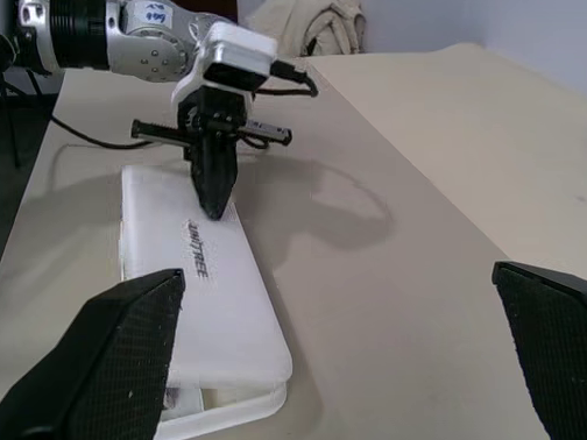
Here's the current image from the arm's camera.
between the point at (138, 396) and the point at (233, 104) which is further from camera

The point at (233, 104)

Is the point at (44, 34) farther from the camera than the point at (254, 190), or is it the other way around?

The point at (254, 190)

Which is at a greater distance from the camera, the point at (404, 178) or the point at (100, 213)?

The point at (404, 178)

